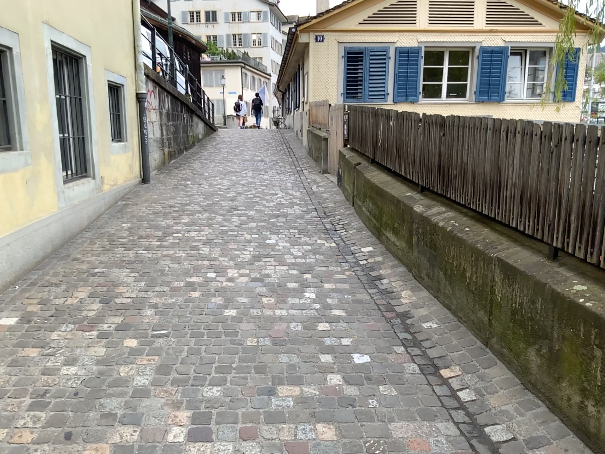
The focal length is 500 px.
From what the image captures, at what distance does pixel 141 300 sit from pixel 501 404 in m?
2.35

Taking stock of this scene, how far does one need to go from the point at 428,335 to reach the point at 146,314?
1784 millimetres

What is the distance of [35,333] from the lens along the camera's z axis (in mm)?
2930

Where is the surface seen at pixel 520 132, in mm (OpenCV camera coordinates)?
(1182, -504, 2666)

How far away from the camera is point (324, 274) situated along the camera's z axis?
4.13 metres

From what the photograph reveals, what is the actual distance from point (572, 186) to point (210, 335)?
2080 millimetres

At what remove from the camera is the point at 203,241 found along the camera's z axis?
4965 mm

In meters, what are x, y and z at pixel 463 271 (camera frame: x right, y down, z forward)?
(1.04, 0.28, 3.16)

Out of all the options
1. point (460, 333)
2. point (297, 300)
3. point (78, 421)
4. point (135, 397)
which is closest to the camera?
point (78, 421)

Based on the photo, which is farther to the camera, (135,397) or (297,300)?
(297,300)

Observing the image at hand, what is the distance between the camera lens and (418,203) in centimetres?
397

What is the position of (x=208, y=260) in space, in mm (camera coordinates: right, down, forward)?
(-784, 288, 4398)

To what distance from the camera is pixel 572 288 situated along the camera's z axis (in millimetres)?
2182

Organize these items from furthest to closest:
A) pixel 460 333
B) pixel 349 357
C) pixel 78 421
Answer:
pixel 460 333 > pixel 349 357 > pixel 78 421

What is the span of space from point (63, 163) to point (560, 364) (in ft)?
14.0

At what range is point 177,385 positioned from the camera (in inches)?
97.4

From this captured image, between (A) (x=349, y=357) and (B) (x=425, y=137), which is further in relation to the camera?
(B) (x=425, y=137)

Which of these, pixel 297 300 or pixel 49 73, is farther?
pixel 49 73

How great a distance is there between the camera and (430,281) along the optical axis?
3711 mm

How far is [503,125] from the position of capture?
9.29 feet

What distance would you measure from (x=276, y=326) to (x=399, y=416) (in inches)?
42.0

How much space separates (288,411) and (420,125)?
2724 millimetres

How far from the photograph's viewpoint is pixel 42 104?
4191 mm
